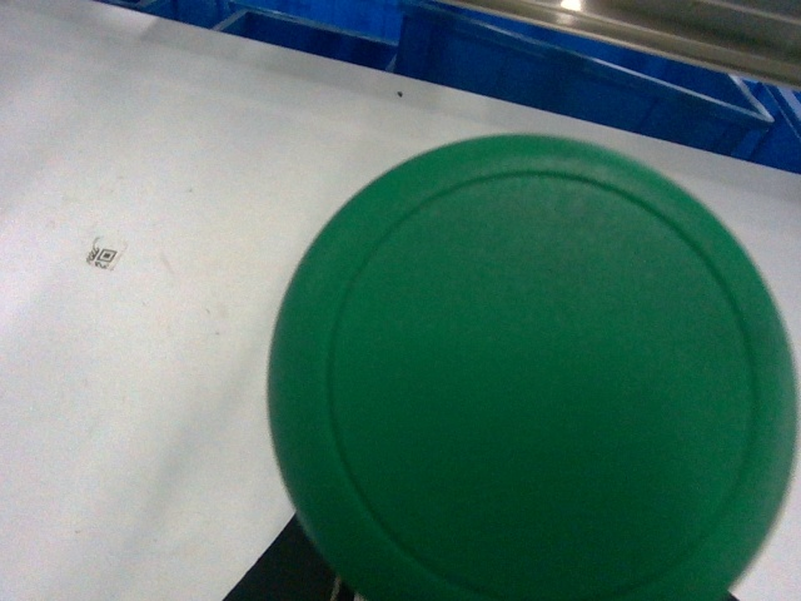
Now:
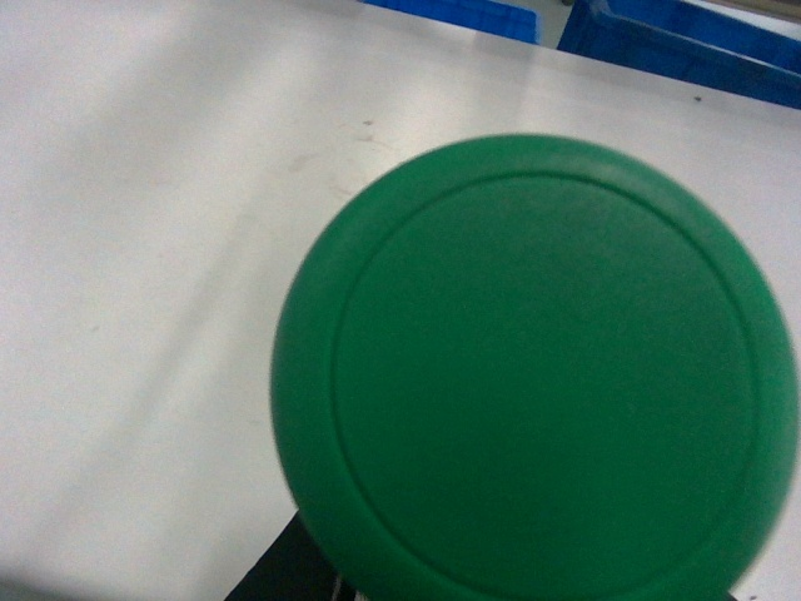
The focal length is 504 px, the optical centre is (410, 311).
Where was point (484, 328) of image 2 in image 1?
moved
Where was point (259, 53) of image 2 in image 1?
out of view
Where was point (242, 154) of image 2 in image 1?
out of view
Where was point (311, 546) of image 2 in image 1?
on the gripper
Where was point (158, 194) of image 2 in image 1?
out of view
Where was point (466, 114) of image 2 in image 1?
[133, 102]
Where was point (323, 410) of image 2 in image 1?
on the gripper
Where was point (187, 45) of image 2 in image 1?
out of view
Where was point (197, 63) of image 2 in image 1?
out of view
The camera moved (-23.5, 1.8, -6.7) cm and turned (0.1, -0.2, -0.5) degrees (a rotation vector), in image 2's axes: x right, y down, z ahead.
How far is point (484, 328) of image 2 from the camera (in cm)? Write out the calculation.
In image 1: it moved, so can't triangulate
Estimated depth ~ 6.4 cm
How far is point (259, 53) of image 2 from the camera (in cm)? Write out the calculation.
In image 1: out of view, so can't triangulate
Estimated depth ~ 42.4 cm
